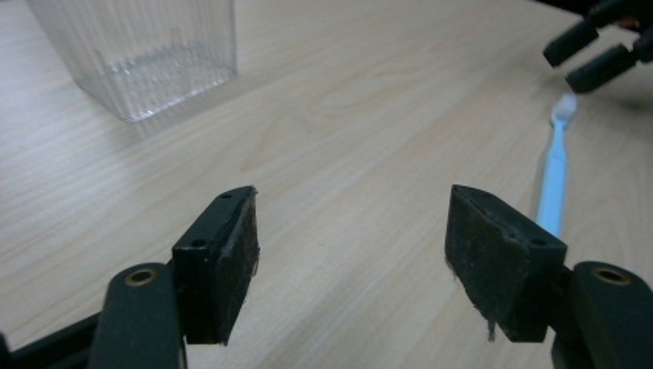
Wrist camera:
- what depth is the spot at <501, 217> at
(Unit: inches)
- 3.0 inches
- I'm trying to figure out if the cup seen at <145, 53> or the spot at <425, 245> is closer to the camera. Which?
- the spot at <425, 245>
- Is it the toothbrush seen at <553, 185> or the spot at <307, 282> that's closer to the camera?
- the spot at <307, 282>
